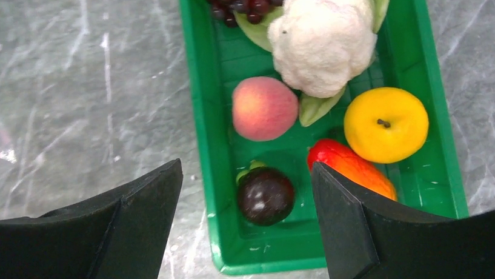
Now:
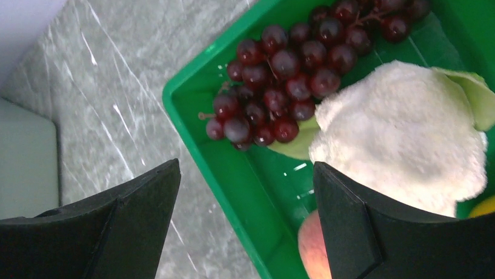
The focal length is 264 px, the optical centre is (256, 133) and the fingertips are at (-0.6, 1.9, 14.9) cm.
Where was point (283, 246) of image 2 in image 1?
[215, 106]
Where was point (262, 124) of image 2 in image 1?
out of view
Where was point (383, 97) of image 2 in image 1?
out of view
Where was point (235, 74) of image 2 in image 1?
out of view
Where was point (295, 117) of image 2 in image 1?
out of view
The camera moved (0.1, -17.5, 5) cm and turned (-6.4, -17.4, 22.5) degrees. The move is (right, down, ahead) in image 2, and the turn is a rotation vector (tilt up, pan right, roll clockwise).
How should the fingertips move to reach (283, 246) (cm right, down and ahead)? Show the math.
Match in image 1: (215, 106)
Lens distortion: small
Corrected for the turn = (215, 106) rotated by (6.4, 17.4, -22.5) degrees = (281, 79)
Parallax in y = 79 - 246 = -167 px
Pixels from centre = 79 - 133 = -54 px
Depth = (focal length × move down - pixels from centre × move ahead) / parallax = (264 × (-17.5) - (-54) × 5) / (-167) = (-4620 - (-270)) / (-167) = -4350 / (-167) = 26.0 cm
Right of the camera = (x - centre x) × depth / focal length = (283 - 256) × 26.0 / 264 = 2.7 cm
Down from the camera = (y - centre y) × depth / focal length = (246 - 133) × 26.0 / 264 = 11.1 cm
Offset = (right, down, depth) - fingertips = (2.7, 11.1, 26.0) - (-0.6, 1.9, 14.9) = (3.3, 9.2, 11.1) cm
If I closed now, would that point be between the fingertips? no
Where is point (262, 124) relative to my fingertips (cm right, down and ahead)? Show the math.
Match in image 1: out of view, so can't triangulate
Depth by eye ≈ 21.3 cm
Right of the camera = (x - centre x) × depth / focal length = (262 - 256) × 21.3 / 264 = 0.5 cm
Down from the camera = (y - centre y) × depth / focal length = (124 - 133) × 21.3 / 264 = -0.7 cm
Offset = (right, down, depth) - fingertips = (0.5, -0.7, 21.3) - (-0.6, 1.9, 14.9) = (1.1, -2.6, 6.4) cm
If I closed now, would that point be between the fingertips? no
